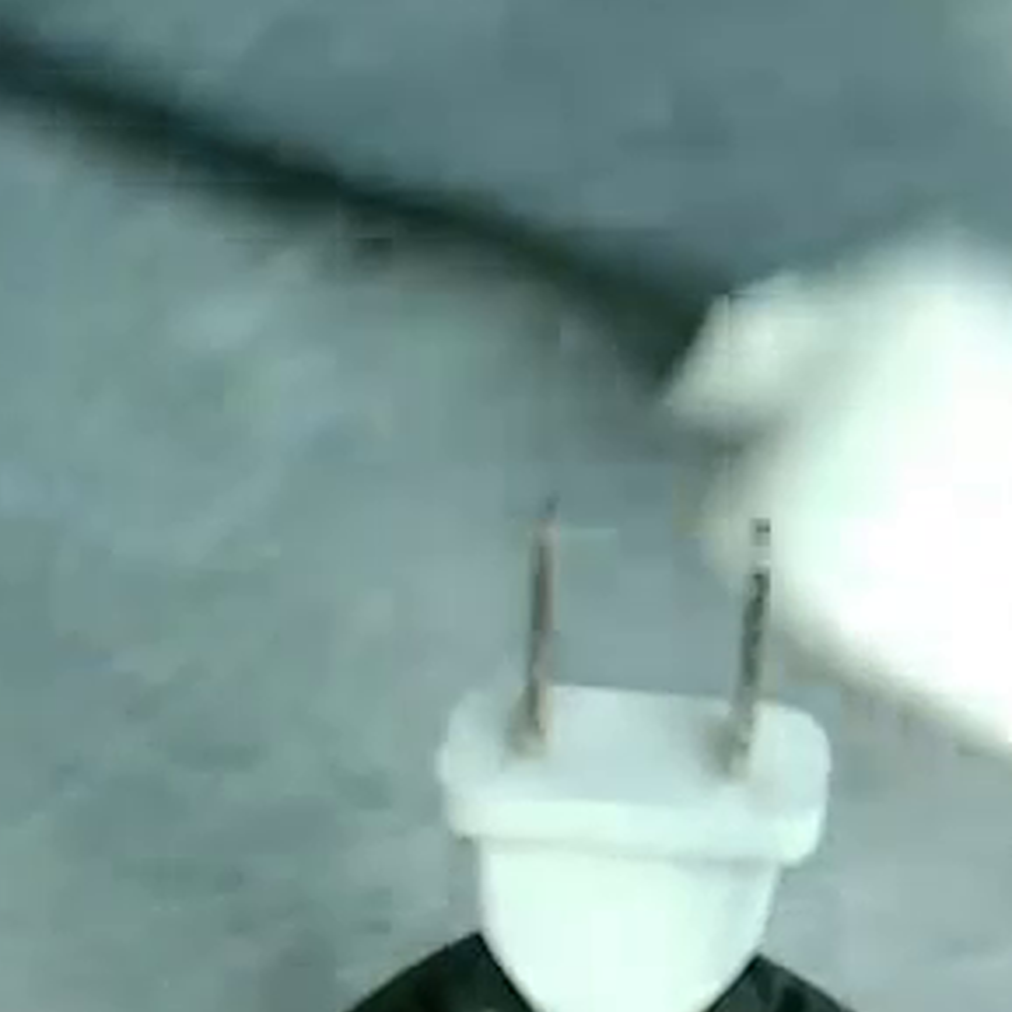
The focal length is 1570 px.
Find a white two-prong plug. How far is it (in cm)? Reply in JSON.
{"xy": [639, 824], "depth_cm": 10.1}
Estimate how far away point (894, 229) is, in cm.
12.7
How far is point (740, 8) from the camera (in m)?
0.119
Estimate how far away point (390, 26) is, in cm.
12.1
